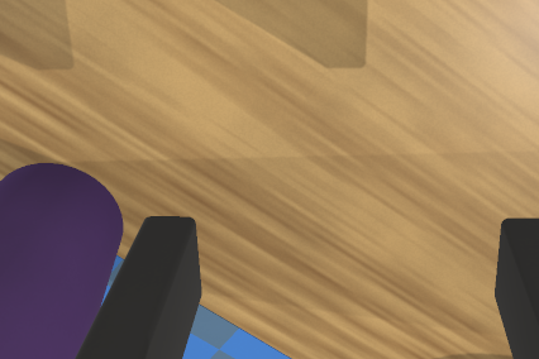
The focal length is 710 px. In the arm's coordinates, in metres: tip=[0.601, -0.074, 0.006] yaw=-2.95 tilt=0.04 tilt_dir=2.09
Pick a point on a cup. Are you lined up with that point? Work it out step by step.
Cup: pixel (25, 281)
Spot straight below the gripper: (345, 105)
Offset right in the image ≈ -0.088 m
Offset up in the image ≈ -0.023 m
Image right, in the arm's axes = (cos(yaw), sin(yaw)) = (cos(-2.95), sin(-2.95)) = (-0.982, -0.190)
Image up, in the arm's axes = (-sin(yaw), cos(yaw)) = (0.190, -0.982)
Move = offset right * image right + offset up * image up = -0.088 * (-0.982, -0.190) + (-0.023) * (0.190, -0.982) = (0.082, 0.039) m
Goal = tip + move = (0.601, -0.074) + (0.082, 0.039) = (0.683, -0.035) m
Length of the move = sqrt(0.082^2 + 0.039^2) = 0.091 m
Lined up (within 0.02 m)? 0.091 >= 0.02, so no
